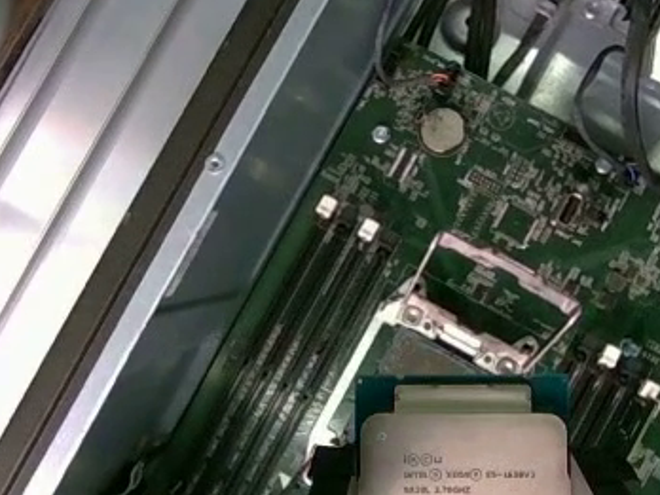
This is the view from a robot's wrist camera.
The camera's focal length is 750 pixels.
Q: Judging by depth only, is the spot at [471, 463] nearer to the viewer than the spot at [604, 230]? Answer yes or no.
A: Yes
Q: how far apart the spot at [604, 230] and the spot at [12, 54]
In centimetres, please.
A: 29.0 centimeters
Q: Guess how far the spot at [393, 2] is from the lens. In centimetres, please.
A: 30.8 centimeters
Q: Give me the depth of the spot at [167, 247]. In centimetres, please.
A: 19.5 centimeters
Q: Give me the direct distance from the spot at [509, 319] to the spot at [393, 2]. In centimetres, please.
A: 14.6 centimeters
